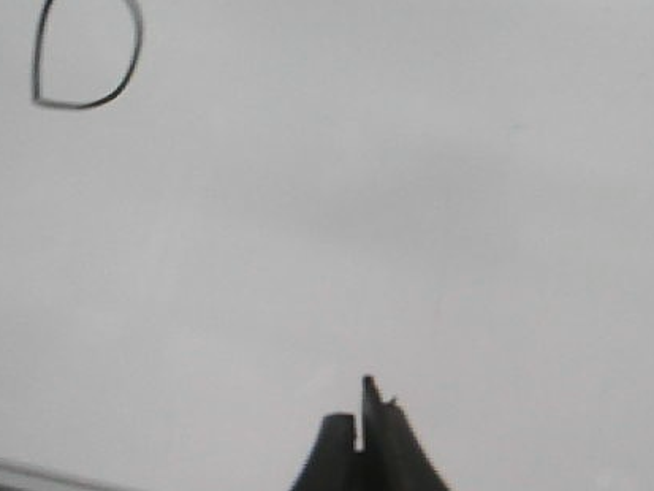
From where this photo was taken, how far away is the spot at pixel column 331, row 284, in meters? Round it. about 0.40 meters
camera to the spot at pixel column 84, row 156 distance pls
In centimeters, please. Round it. about 40 centimeters
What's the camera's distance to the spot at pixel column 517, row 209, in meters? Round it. about 0.37 meters
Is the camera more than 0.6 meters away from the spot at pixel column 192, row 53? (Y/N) N
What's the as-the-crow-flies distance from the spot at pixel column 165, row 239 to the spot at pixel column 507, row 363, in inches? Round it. about 7 inches
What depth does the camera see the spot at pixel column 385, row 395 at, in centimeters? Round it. about 41 centimeters
